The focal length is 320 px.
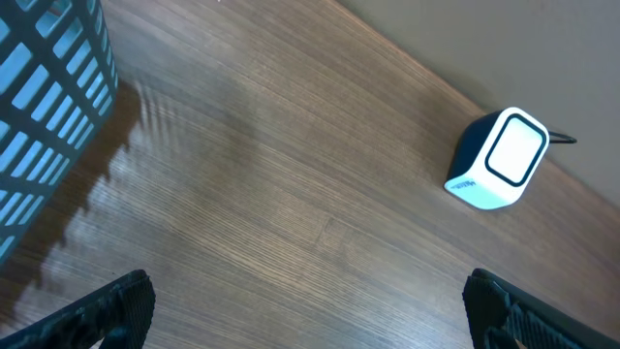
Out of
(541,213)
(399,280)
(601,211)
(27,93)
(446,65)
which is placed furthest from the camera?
(601,211)

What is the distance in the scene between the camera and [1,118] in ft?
0.56

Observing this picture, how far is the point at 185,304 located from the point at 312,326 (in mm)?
143

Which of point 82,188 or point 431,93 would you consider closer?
point 82,188

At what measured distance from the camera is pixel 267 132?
15.25 inches

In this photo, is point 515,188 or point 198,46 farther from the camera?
point 515,188

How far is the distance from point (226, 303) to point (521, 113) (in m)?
0.43

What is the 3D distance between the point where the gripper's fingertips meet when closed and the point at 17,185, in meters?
0.24

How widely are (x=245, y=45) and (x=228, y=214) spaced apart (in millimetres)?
214

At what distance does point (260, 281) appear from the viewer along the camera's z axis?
0.35 meters

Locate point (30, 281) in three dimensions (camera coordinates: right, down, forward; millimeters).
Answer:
(-260, 98, 288)

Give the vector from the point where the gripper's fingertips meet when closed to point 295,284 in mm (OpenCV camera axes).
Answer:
(-17, 93, 270)

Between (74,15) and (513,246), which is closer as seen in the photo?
(74,15)

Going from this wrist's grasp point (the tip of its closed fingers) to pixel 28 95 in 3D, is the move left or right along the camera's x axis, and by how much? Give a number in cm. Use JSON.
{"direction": "left", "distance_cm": 16.5}

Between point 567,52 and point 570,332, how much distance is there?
0.45 meters

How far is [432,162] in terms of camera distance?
458 millimetres

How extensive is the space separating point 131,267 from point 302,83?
290mm

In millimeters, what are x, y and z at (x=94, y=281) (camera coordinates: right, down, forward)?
(-212, 103, 304)

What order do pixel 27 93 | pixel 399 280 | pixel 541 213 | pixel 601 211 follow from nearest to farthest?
pixel 27 93, pixel 399 280, pixel 541 213, pixel 601 211

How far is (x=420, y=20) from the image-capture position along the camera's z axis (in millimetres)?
430

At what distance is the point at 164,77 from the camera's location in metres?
0.36

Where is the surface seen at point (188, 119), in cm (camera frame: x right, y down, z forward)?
(-14.1, -6.4, 35.9)

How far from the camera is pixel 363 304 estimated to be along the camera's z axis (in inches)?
15.22

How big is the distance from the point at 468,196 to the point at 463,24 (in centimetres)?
23.1

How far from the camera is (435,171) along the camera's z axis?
1.500 feet

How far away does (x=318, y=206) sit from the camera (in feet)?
1.28

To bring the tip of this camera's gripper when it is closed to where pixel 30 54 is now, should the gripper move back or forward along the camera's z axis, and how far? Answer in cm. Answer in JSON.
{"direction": "forward", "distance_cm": 7.4}
